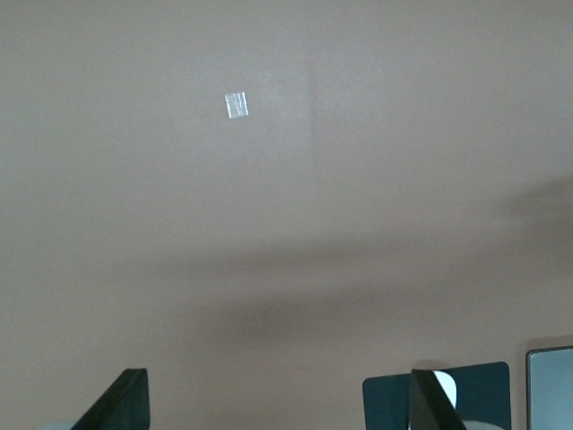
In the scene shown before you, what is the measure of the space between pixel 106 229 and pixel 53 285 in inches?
4.08

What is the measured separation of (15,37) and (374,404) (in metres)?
0.66

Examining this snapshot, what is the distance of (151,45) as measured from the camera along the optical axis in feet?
1.79

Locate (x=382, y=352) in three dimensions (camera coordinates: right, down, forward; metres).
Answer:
(0.132, 0.188, 0.600)

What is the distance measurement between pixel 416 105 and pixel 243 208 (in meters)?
0.26

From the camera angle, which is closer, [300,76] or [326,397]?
[300,76]

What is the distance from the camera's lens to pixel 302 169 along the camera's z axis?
0.57 metres

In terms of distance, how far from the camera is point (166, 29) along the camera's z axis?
544 mm

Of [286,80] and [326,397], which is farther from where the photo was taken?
[326,397]

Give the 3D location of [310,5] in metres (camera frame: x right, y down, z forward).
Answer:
(0.030, -0.258, 0.540)

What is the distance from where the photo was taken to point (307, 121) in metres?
0.56

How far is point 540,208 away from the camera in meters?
0.57

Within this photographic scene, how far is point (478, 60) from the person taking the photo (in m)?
0.55

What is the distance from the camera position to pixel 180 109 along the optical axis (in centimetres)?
55.8

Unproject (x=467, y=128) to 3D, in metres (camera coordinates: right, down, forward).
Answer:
(0.234, -0.112, 0.560)

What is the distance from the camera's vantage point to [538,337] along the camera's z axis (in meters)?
0.60

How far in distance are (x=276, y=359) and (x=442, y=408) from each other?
1.660 ft

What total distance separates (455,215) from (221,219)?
307 mm

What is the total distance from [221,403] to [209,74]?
1.425 feet

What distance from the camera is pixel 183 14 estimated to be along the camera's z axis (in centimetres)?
54.2
